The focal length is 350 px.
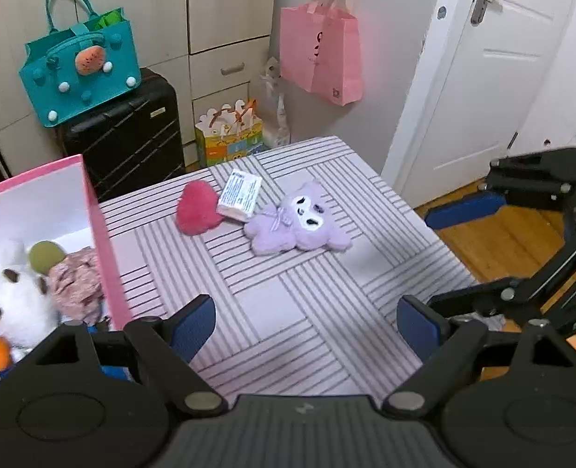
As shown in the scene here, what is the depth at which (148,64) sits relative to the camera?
0.952m

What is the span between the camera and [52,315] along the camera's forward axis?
278mm

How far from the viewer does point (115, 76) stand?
0.738 meters

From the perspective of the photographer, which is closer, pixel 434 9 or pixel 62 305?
pixel 62 305

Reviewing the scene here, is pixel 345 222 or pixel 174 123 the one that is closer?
pixel 345 222

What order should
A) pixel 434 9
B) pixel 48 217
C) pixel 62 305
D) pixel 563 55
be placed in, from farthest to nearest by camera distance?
pixel 563 55, pixel 434 9, pixel 48 217, pixel 62 305

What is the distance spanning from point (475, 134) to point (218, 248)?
119.3 cm

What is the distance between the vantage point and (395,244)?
1.386 ft

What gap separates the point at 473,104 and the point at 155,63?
3.522 ft

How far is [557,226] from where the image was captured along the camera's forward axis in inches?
55.49

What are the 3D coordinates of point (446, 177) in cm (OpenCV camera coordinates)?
(64.9, -23.0, 130.5)

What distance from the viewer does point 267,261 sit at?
391 mm

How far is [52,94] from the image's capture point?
0.644 m

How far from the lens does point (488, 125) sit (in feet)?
3.838

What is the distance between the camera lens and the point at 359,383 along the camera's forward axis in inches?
12.18

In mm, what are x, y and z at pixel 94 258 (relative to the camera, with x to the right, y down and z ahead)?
(-183, 25, 293)

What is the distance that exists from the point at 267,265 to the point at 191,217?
0.102 metres

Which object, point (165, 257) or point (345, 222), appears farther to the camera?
point (345, 222)

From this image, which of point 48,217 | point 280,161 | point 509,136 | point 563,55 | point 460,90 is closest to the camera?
point 48,217

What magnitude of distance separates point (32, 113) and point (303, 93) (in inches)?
36.48

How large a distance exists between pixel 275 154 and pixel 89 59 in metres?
0.534

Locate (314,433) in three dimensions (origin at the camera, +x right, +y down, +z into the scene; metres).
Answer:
(0.004, 0.032, 0.049)

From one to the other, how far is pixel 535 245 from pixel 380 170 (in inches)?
37.38
